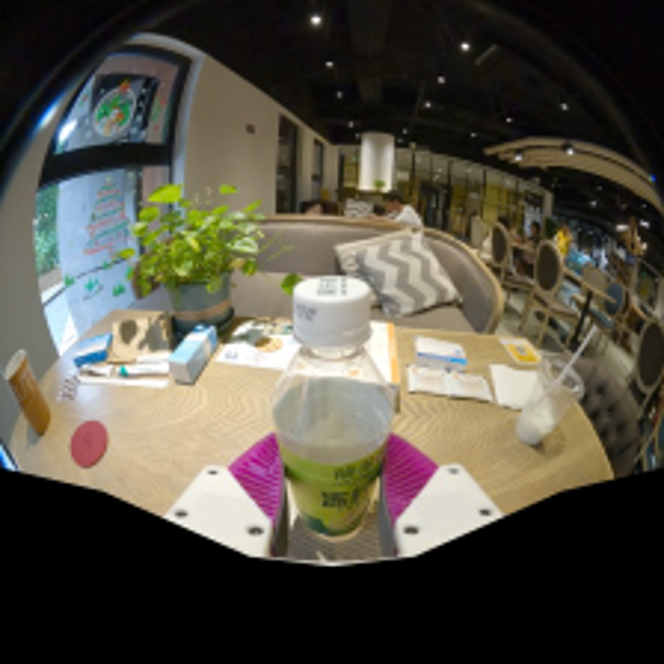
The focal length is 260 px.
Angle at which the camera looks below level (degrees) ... 31°
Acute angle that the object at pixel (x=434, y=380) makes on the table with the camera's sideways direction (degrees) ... 12°
